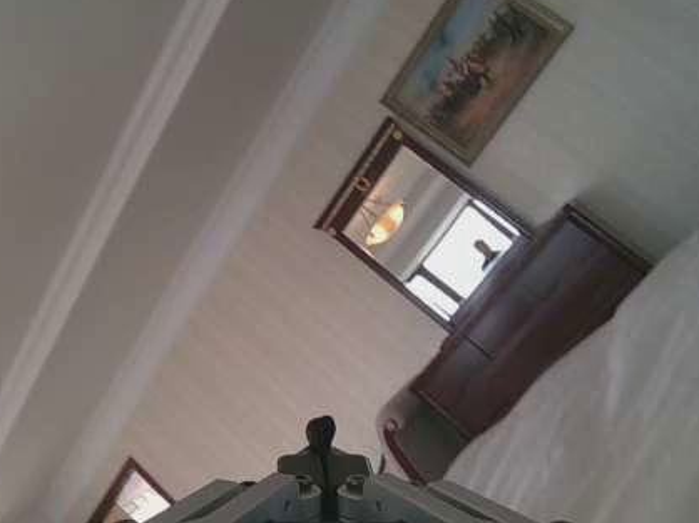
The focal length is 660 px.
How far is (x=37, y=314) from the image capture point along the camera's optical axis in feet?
11.133

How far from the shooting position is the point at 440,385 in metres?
3.244

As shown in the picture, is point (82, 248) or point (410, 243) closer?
point (82, 248)

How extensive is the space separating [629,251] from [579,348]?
1.597 metres

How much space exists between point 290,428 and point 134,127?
6.925 feet

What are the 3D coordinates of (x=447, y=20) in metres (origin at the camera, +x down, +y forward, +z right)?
(-1.223, 3.510, 0.490)

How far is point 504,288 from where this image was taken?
10.157 feet

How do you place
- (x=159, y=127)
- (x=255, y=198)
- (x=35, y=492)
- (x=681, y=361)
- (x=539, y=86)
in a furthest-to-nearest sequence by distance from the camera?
(x=35, y=492) → (x=255, y=198) → (x=539, y=86) → (x=159, y=127) → (x=681, y=361)

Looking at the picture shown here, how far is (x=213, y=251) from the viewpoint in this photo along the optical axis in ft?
13.588

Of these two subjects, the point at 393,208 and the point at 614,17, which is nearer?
the point at 614,17

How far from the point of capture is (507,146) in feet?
11.434

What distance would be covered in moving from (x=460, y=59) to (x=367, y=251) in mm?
1116

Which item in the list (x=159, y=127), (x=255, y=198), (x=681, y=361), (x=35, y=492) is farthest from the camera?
(x=35, y=492)

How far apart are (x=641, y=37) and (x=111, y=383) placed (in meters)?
3.734

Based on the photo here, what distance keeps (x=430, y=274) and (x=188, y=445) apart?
213.0cm

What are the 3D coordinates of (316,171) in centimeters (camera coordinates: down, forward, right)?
(-51.8, 386.2, -19.5)

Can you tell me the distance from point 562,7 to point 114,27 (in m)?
2.092

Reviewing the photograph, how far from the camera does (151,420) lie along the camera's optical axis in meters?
4.529

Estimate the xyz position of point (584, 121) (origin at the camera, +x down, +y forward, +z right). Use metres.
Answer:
(-0.672, 3.347, 1.129)

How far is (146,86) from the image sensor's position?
2.956 metres

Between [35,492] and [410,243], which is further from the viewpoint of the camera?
[35,492]

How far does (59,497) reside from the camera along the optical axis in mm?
4862

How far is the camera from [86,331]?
3.669 meters
